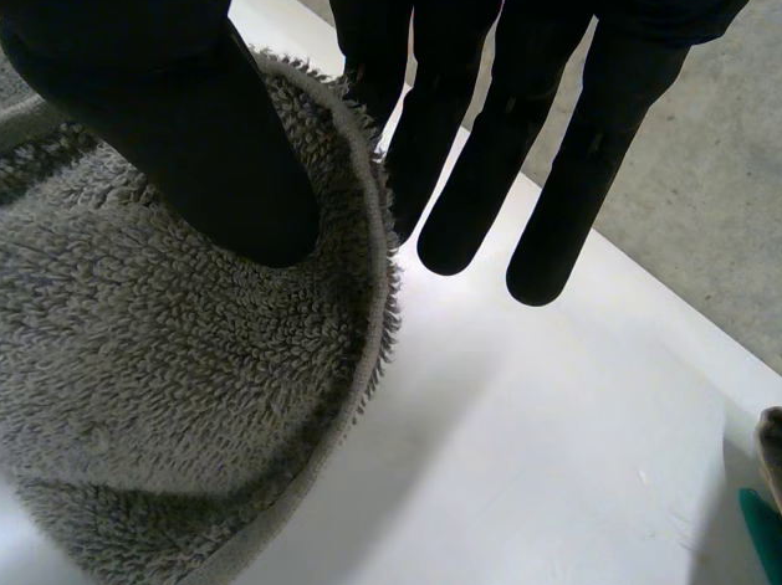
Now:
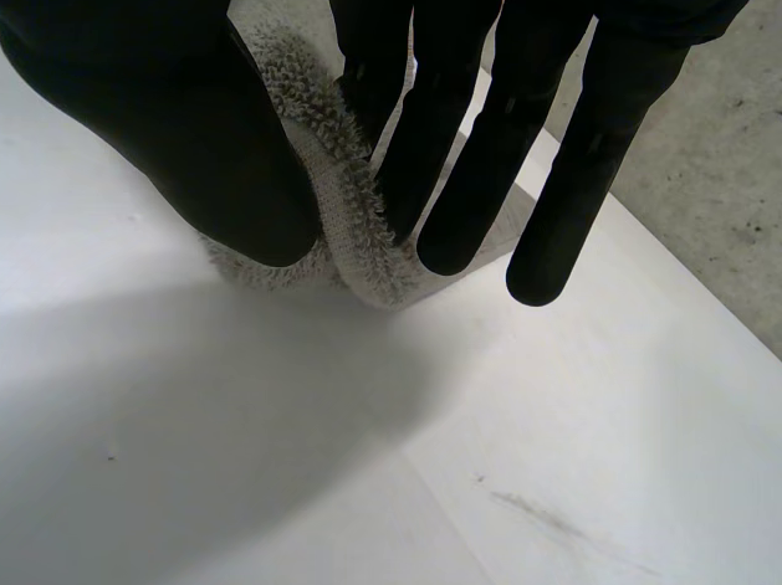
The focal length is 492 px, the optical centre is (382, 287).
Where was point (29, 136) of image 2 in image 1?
out of view
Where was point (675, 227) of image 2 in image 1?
[542, 165]
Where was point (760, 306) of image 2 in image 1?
[624, 225]
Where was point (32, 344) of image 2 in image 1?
out of view
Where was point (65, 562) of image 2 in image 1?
out of view
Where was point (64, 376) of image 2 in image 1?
out of view
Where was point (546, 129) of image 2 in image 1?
hidden
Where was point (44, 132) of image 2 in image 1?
out of view
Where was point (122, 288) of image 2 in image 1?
out of view
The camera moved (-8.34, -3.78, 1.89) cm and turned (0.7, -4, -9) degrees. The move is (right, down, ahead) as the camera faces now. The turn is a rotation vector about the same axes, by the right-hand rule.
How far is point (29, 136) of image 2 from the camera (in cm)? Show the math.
Match in image 1: out of view, so can't triangulate
Estimated depth ≈ 29.1 cm
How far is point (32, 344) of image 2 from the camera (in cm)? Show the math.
Match in image 1: out of view, so can't triangulate
Estimated depth ≈ 22.1 cm
